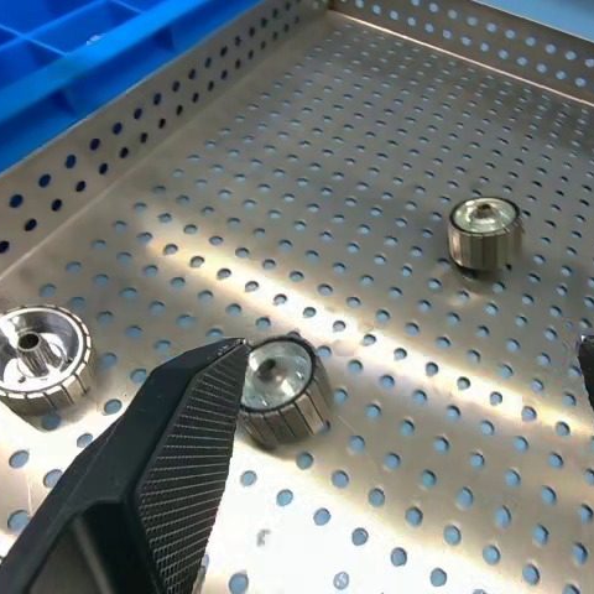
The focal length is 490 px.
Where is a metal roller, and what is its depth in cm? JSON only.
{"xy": [285, 402], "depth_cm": 17.6}
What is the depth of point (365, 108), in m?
0.346
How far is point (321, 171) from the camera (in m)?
0.301
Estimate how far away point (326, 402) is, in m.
0.190
